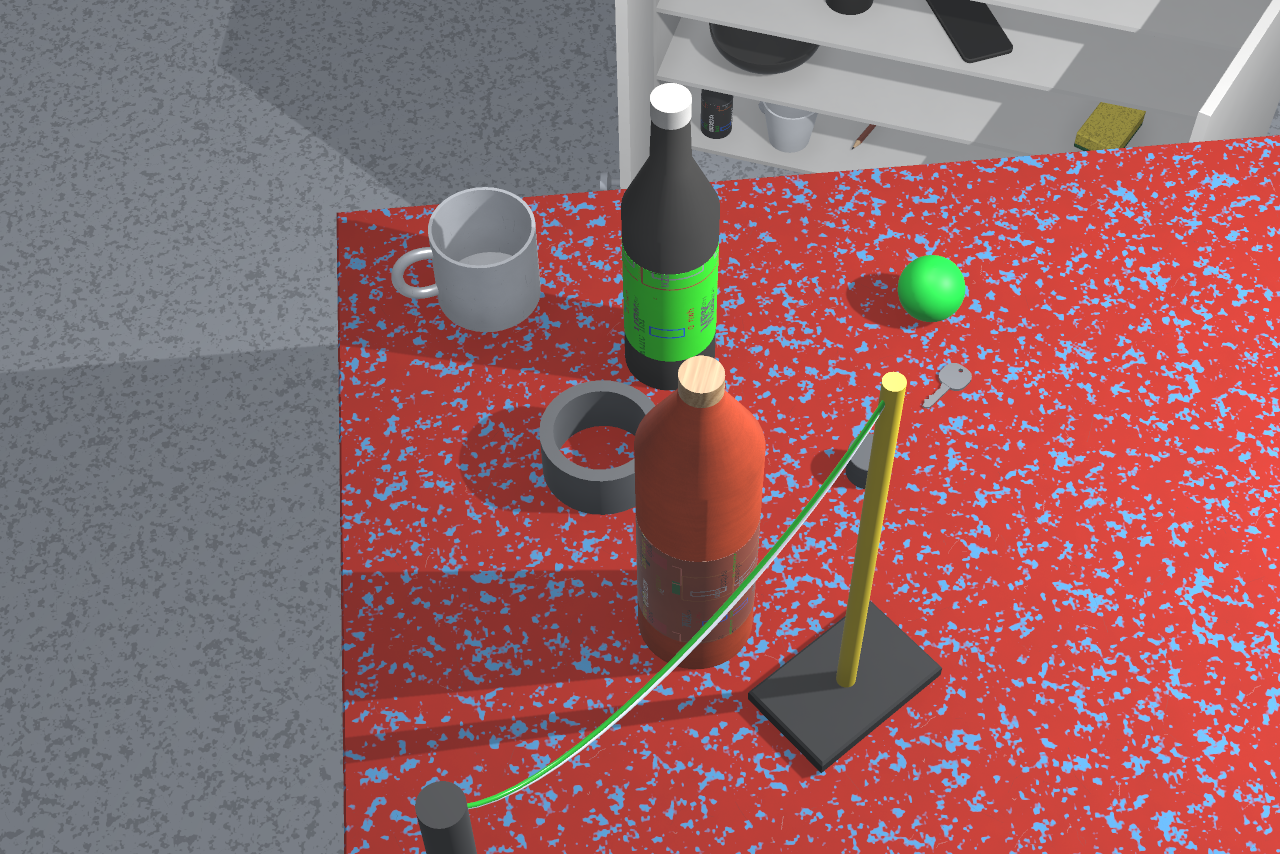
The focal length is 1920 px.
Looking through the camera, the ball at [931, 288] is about 5.2 feet away.
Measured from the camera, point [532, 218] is 5.2 feet away.
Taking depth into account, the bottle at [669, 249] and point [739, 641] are 1.0 feet apart.
